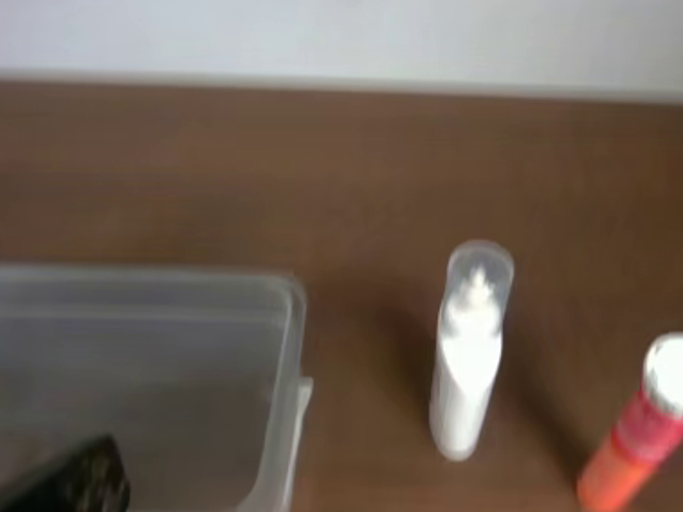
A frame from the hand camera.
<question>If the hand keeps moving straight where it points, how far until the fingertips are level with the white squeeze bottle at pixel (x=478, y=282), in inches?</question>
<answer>6.6 inches</answer>
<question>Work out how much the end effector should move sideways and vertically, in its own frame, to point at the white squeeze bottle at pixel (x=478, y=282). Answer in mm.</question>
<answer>right by 33 millimeters and down by 52 millimeters</answer>
